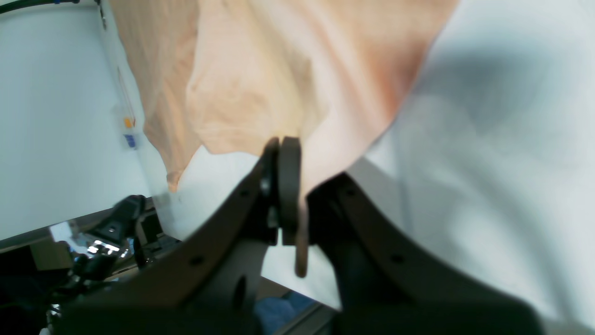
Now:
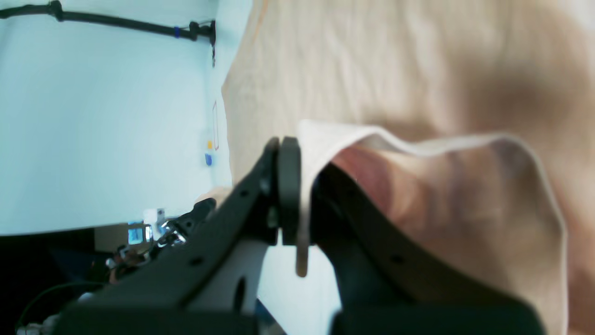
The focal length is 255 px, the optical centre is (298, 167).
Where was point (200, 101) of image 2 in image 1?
[103, 75]
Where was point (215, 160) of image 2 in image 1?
[139, 140]
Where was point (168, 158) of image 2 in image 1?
[79, 146]
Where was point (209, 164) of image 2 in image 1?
[132, 146]
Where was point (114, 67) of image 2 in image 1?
out of view
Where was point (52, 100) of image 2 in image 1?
out of view
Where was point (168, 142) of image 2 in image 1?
[73, 127]
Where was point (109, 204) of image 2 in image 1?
[15, 211]
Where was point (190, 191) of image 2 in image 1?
[116, 178]
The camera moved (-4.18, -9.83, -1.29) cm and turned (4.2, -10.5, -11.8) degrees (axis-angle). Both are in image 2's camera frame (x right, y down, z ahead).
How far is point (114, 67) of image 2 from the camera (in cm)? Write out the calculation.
Match in image 1: out of view, so can't triangulate
Depth ≈ 87.4 cm
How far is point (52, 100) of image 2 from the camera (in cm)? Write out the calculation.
Match in image 1: out of view, so can't triangulate
Depth ≈ 80.6 cm
